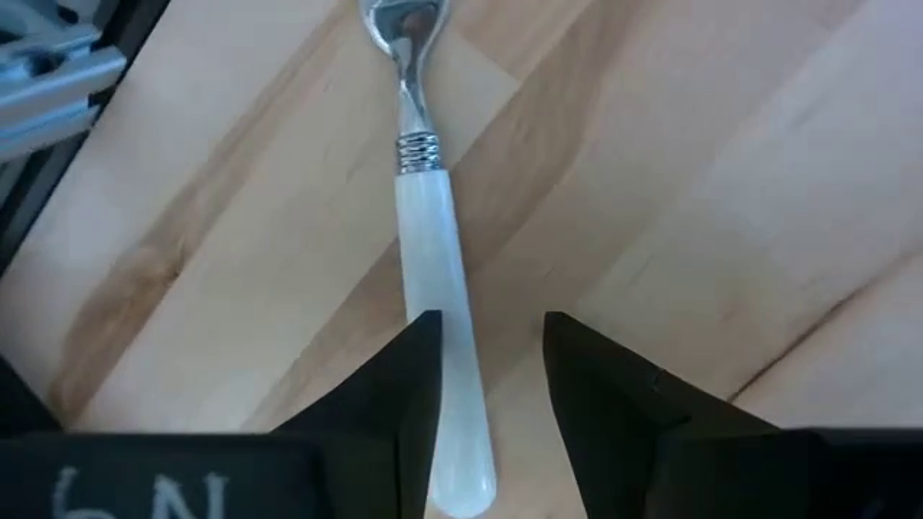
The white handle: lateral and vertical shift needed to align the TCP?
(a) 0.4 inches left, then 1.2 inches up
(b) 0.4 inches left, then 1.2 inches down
b

